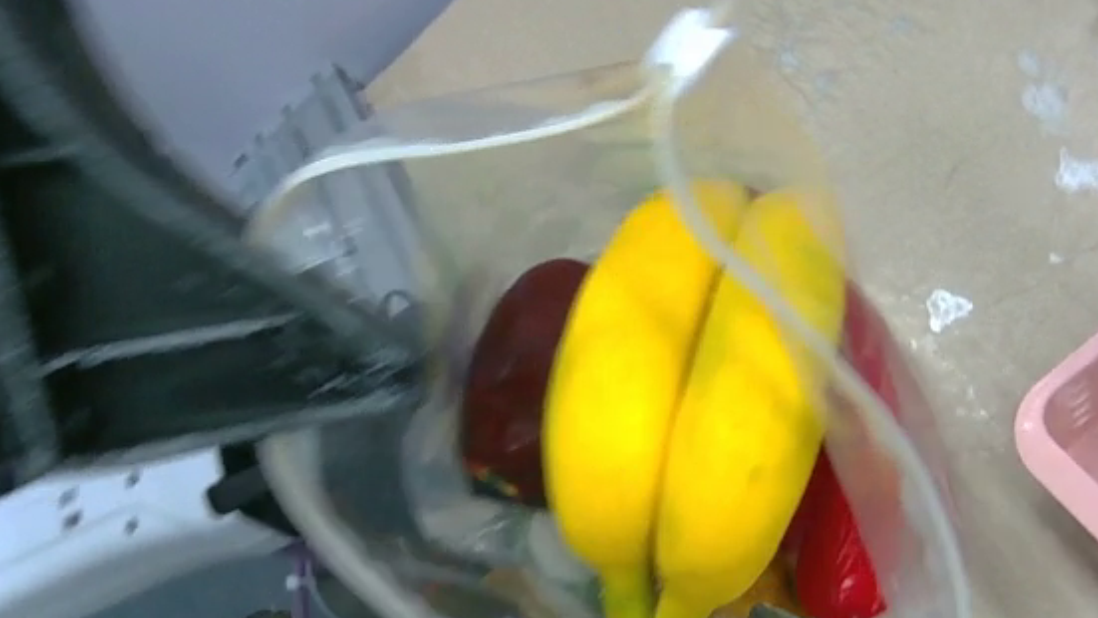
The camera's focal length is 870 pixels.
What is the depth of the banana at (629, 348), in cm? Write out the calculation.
Physical size ≈ 11.0 cm
Edge pixels: (587, 564), (660, 194)
Apparent size = sqrt((660 - 587)^2 + (564 - 194)^2) = 377 px
Distance from the camera = focal length * physical size / apparent size = 870 * 11.0 / 377 = 25.4 cm
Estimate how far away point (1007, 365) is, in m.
0.33
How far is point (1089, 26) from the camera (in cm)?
34.2
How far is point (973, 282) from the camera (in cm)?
34.5
